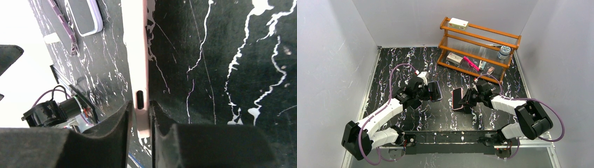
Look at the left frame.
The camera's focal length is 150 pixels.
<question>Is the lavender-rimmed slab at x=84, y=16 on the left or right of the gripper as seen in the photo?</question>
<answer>Horizontally, the lavender-rimmed slab at x=84, y=16 is offset from the gripper to the left.</answer>
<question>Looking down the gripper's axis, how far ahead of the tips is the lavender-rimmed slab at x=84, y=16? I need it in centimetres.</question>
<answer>The approach depth from the fingertips to the lavender-rimmed slab at x=84, y=16 is about 13.5 cm.</answer>
